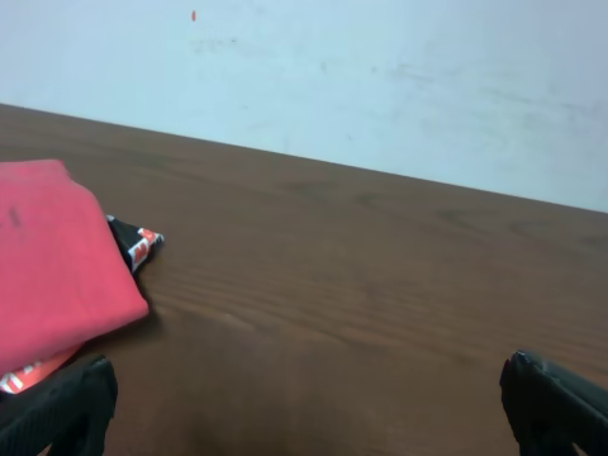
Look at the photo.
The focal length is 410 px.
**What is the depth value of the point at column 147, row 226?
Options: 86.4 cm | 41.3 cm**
41.3 cm

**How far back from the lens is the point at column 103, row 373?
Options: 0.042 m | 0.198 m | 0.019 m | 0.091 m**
0.091 m

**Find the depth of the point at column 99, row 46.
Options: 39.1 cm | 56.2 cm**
56.2 cm

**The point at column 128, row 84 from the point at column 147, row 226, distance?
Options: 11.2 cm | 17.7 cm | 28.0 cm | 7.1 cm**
28.0 cm

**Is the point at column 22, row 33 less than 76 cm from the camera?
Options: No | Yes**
Yes

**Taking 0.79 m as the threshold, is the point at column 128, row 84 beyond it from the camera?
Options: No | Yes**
No

